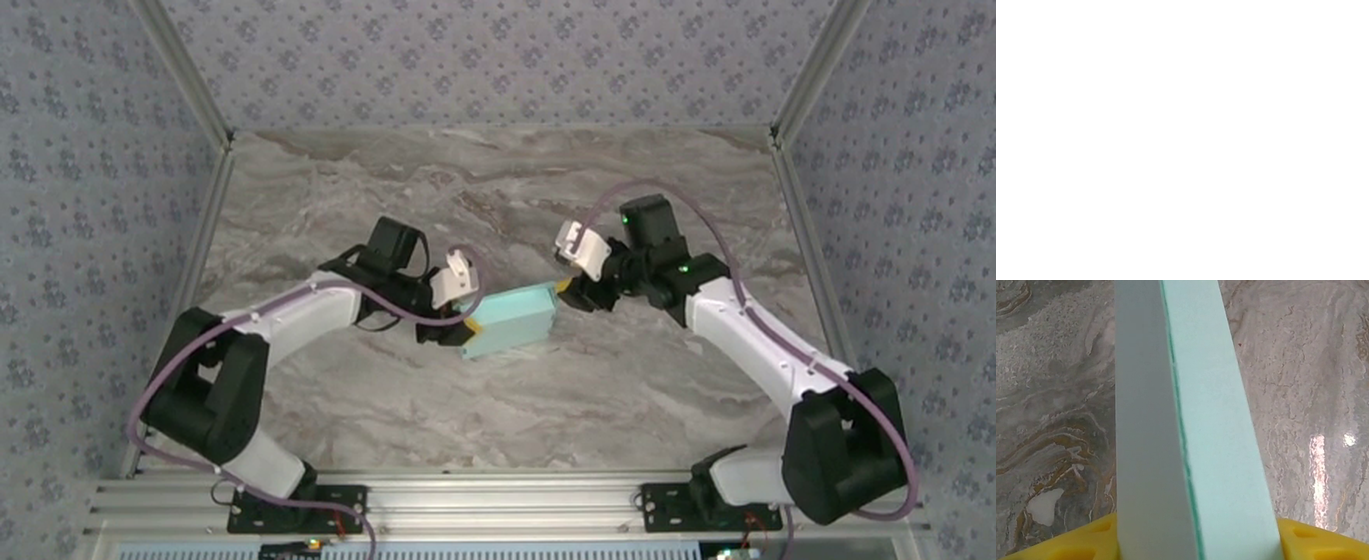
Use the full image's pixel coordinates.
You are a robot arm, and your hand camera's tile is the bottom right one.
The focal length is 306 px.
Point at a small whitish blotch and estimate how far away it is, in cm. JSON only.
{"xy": [1046, 505], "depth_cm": 17.7}
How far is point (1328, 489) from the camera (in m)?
0.199
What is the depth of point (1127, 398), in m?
0.092
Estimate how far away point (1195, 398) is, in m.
0.088
